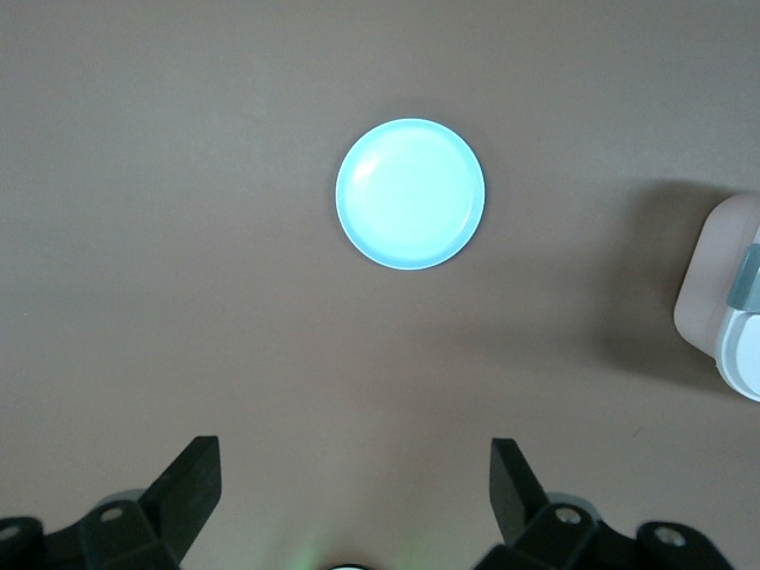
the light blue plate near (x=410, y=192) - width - 18.4 centimeters
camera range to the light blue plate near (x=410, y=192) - 58.5 centimeters
